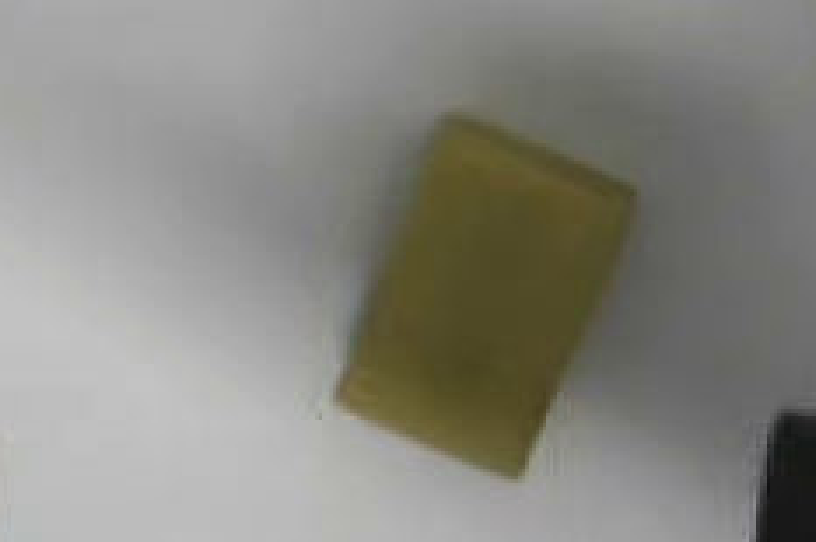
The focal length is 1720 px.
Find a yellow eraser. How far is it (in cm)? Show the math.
Pixel: (488, 295)
Edges: (429, 442), (546, 150)
Size in the image = sqrt((546 - 429)^2 + (442 - 150)^2) = 315 px
True size ≈ 3.5 cm
Depth = focal length * true size / size in the image = 1720 * 3.5 / 315 = 19.1 cm
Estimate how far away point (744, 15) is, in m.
0.18
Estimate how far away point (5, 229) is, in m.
0.20
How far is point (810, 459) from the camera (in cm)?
10.8
